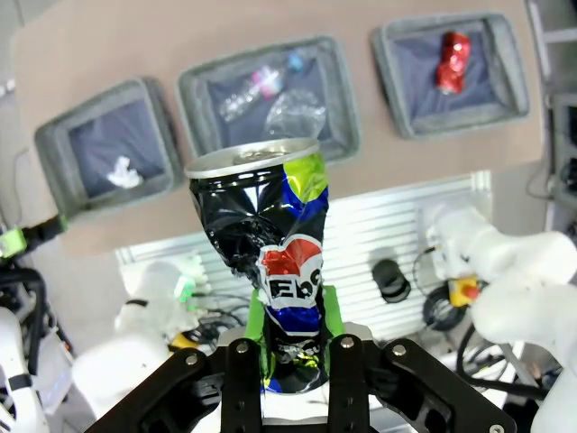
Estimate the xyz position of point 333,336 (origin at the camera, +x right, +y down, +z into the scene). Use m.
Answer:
(0.016, 0.040, 0.113)

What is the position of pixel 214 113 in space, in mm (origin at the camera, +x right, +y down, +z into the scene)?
(-136, -209, 587)

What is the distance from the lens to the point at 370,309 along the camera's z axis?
923mm

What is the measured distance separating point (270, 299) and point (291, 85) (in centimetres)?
51.1

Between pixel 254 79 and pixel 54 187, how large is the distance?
0.463m

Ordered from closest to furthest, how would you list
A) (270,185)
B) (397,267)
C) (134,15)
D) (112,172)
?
(270,185) < (134,15) < (112,172) < (397,267)

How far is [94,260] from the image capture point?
1.740 m

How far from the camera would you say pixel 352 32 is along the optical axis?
54.1 cm

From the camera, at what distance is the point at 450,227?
29.49 inches

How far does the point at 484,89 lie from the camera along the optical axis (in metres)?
0.565

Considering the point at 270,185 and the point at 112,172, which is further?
the point at 112,172

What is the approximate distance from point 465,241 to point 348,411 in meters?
0.720

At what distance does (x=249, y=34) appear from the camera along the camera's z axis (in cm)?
54.3

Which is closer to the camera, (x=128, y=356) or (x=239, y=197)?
(x=239, y=197)

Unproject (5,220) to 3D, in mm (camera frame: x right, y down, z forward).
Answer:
(-1887, -30, 1642)

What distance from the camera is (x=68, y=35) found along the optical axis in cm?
51.8

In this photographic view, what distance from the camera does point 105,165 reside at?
62.1cm

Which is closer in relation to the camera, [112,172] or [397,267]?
[112,172]

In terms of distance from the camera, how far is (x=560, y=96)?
1.233m

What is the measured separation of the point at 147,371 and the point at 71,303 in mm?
1821

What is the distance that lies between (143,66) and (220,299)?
24.73 inches

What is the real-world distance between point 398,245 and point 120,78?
77.9cm

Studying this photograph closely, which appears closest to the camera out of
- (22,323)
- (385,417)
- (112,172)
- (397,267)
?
(112,172)
